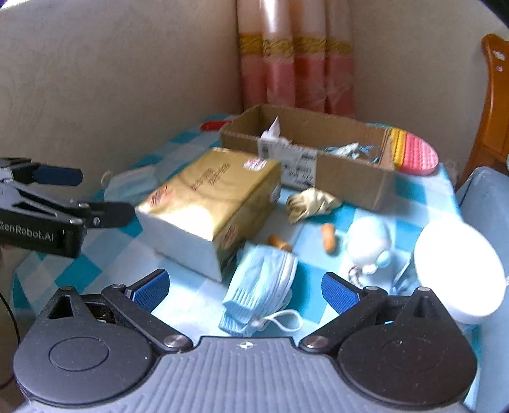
**Question:** Which is the wider of the two in real life, the cream glove or the cardboard box at column 359, row 182?
**Answer:** the cardboard box

**Question:** For the cardboard box at column 359, row 182 to reach the location of the cream glove at column 311, row 201, what distances along the camera's left/right, up/down and forward/back are needed? (in metres)
**Answer:** left: 0.060 metres, then down: 0.023 metres, then forward: 0.000 metres

